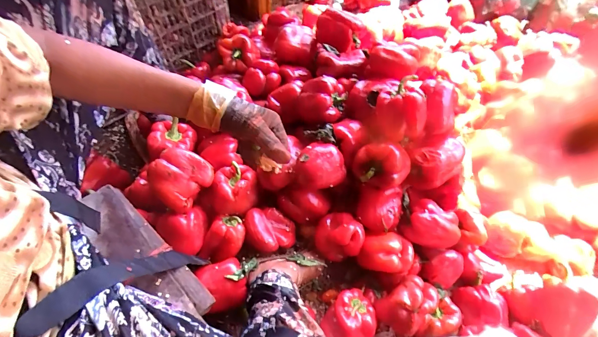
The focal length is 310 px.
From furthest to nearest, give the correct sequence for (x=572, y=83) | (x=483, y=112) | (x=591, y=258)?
(x=572, y=83) > (x=483, y=112) > (x=591, y=258)

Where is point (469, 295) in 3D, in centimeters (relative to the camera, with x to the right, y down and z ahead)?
(33.1, 24.6, 60.0)

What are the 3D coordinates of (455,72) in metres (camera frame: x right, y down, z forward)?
(0.382, -0.234, 0.754)

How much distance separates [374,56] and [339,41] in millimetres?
201

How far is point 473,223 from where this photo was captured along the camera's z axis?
1.962 ft

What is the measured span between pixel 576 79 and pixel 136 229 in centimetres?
111.9

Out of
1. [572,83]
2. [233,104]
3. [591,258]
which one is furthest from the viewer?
[572,83]

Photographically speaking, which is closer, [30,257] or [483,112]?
[30,257]

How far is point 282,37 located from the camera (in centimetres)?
71.5

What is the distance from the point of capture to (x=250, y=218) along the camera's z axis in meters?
0.606

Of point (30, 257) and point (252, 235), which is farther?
point (252, 235)

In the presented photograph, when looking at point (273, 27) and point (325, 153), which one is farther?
point (273, 27)

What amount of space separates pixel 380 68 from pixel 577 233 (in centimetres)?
57.8

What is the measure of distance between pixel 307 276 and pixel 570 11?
1115 mm

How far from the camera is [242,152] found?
0.696m

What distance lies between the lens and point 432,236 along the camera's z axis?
1.868 feet

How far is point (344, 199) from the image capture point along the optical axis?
0.690m

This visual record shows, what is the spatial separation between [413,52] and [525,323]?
1.824 ft

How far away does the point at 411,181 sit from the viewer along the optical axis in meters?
0.619

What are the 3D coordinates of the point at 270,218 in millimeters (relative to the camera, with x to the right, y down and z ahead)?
(-57, 101, 622)

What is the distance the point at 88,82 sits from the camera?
374 millimetres

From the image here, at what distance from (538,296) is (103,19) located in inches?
34.07

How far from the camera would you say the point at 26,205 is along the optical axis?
10.62 inches
